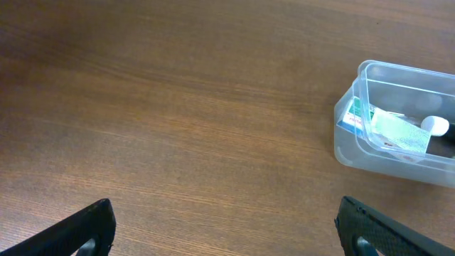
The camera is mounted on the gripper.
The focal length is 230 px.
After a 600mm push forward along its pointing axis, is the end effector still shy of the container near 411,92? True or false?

False.

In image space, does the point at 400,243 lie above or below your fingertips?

Below.

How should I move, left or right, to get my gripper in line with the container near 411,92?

right

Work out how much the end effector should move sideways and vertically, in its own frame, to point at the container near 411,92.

Right: 277mm, then down: 30mm.

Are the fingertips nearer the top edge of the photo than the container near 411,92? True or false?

False.

